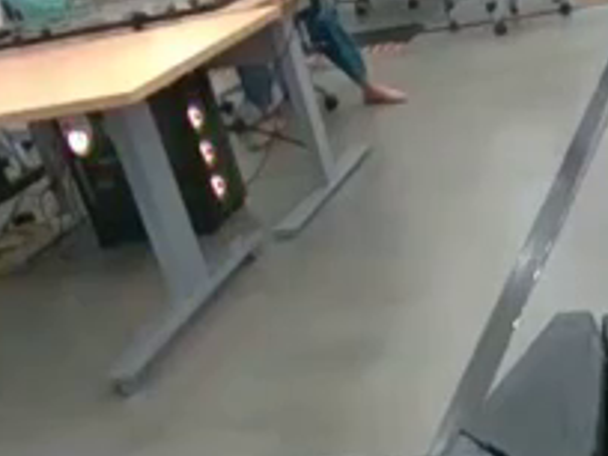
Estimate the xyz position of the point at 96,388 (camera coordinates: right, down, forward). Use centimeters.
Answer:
(-46.6, 37.4, 243.3)

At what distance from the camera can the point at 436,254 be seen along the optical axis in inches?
99.99

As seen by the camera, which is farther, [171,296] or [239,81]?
[239,81]

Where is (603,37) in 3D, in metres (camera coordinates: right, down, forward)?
(1.280, -0.821, 3.969)

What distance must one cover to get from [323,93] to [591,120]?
1.418m

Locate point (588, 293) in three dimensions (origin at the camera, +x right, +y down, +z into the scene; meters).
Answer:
(0.641, 0.150, 2.115)

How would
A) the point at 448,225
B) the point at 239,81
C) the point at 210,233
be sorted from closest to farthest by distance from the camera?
the point at 448,225 → the point at 210,233 → the point at 239,81

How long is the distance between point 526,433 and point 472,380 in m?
1.931

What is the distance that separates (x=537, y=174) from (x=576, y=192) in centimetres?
23.6

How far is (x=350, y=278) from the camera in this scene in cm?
258.6

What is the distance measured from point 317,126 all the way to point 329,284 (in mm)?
766

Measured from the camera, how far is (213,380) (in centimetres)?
230.7

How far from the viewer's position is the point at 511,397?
8.0 centimetres

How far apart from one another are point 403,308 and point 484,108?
4.665ft

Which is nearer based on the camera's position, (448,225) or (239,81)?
(448,225)

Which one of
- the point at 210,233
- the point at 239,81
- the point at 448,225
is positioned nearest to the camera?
the point at 448,225

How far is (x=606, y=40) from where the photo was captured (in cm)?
390.8

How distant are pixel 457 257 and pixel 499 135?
88.5 cm

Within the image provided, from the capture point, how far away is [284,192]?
3266mm

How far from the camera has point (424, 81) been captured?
4087 millimetres

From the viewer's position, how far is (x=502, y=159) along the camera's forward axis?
3035 mm

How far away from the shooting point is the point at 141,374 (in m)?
2.373

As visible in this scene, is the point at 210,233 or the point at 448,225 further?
the point at 210,233
